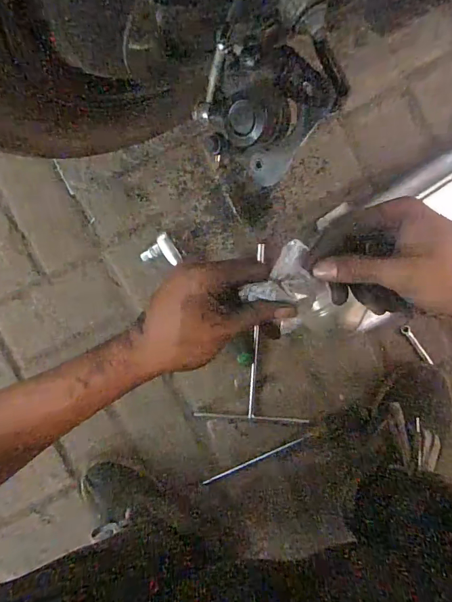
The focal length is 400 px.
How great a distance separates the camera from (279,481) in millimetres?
633

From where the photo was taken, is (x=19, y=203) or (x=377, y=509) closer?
(x=377, y=509)

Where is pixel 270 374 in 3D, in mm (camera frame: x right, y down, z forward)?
(74, 120, 651)

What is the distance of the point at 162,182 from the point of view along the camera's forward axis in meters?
0.621

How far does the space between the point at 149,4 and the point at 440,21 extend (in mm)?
489

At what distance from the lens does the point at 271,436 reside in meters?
0.645

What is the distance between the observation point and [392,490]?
557mm

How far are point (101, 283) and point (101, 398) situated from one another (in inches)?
14.43

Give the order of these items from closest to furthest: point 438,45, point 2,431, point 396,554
1. point 2,431
2. point 396,554
3. point 438,45

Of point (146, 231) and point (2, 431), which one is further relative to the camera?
point (146, 231)

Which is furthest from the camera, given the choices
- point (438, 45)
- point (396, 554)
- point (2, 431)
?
point (438, 45)

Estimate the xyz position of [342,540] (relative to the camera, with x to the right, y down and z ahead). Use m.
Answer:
(0.169, 0.348, 0.577)

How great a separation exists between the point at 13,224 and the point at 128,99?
0.367 m

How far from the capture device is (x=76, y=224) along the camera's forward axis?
2.076ft

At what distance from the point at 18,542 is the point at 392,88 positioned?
92.9 cm

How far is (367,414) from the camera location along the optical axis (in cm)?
61.0

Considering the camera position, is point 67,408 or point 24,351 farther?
point 24,351

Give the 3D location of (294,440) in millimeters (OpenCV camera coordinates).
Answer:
(109, 224, 639)

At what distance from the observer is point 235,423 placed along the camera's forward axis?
65.1 cm

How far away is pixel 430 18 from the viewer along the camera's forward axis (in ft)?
1.925

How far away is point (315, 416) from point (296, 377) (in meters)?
0.068

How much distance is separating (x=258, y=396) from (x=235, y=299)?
13.97 inches

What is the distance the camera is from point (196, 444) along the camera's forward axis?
654 mm
